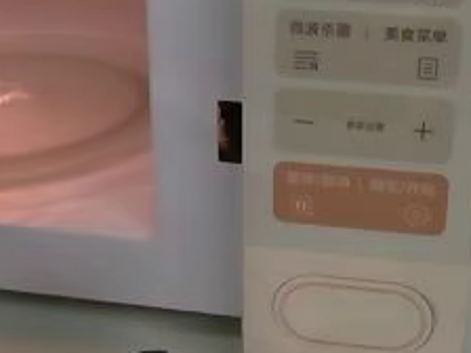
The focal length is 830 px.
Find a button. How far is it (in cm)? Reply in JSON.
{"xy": [318, 307], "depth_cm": 29.6}
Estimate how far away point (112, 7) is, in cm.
59.0
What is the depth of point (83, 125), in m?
0.43
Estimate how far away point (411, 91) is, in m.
0.26
